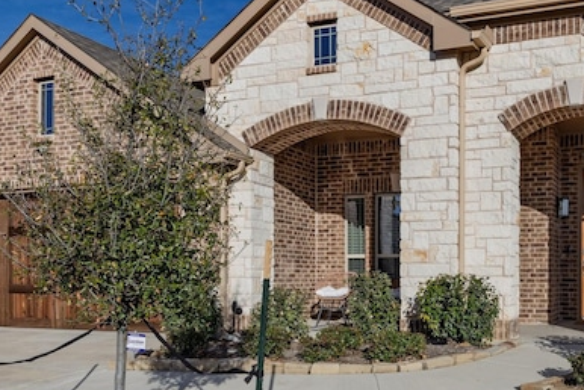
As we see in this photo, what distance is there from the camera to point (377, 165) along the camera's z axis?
41.4 ft

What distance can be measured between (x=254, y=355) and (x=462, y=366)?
2511 millimetres

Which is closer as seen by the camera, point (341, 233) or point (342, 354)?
point (342, 354)

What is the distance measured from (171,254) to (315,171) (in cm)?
888

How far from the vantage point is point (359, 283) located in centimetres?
915

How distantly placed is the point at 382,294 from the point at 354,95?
310 cm

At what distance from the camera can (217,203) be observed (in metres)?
4.58

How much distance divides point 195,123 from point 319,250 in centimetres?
859

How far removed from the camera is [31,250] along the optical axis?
4.53 metres

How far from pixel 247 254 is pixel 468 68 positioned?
4.46 meters

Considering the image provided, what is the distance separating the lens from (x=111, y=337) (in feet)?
36.1

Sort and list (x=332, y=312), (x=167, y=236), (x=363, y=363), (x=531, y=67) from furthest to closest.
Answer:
(x=332, y=312) → (x=531, y=67) → (x=363, y=363) → (x=167, y=236)

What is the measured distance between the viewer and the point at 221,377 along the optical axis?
766 cm

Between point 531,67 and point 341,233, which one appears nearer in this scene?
point 531,67

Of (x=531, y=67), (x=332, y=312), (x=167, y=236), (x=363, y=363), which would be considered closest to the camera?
(x=167, y=236)

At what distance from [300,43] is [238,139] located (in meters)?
1.84

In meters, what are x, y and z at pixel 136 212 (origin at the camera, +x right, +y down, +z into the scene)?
(-0.97, 0.11, 4.22)

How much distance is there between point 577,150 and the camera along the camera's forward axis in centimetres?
1155

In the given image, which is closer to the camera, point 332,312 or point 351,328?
point 351,328

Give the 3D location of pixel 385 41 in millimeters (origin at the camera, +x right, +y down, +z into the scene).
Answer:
(1413, -2328, 10056)

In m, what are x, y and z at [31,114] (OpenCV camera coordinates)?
(-4.77, -1.48, 12.37)

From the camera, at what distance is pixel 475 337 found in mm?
8814

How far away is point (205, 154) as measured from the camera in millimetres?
4715
